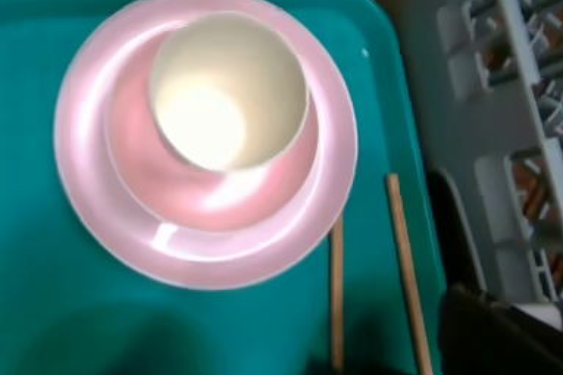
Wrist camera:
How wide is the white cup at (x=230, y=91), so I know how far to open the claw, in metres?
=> 0.074 metres.
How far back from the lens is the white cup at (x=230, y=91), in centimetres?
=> 22.0 centimetres.
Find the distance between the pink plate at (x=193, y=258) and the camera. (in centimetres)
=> 27.5 centimetres.
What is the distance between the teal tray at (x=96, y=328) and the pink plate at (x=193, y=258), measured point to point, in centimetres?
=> 7.1 centimetres.
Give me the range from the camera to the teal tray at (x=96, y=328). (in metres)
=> 0.277 metres.
